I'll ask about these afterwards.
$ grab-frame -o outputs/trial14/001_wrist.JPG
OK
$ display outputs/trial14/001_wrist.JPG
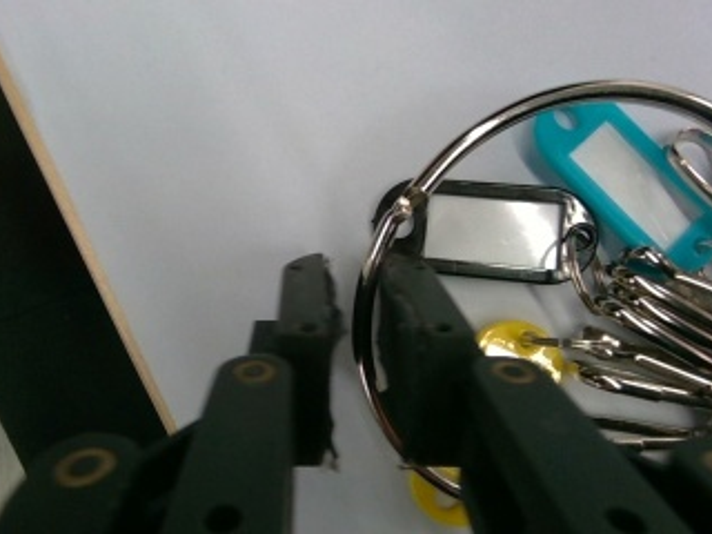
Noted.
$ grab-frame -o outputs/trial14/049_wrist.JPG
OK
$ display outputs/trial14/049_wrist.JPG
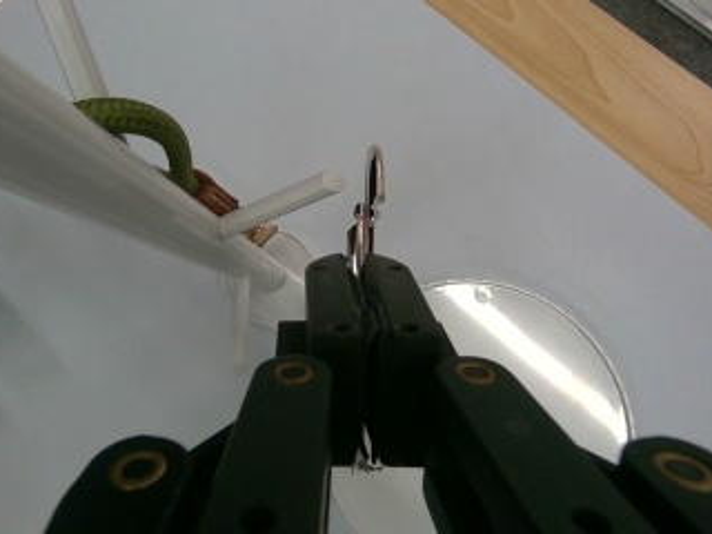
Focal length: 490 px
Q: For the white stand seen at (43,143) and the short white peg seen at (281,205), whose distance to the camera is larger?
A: short white peg
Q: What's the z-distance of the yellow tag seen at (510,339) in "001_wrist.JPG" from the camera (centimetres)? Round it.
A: 11
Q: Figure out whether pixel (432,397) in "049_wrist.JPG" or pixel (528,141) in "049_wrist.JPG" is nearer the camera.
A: pixel (432,397) in "049_wrist.JPG"
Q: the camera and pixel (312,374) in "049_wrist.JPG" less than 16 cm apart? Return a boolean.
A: true
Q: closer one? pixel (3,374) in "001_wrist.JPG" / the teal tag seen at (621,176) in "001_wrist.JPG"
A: teal tag seen at (621,176) in "001_wrist.JPG"
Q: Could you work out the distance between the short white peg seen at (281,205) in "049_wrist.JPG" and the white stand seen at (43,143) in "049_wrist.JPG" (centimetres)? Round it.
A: 7
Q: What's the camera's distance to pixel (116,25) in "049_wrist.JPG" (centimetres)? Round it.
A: 33
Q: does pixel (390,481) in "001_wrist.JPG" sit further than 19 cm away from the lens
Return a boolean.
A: false
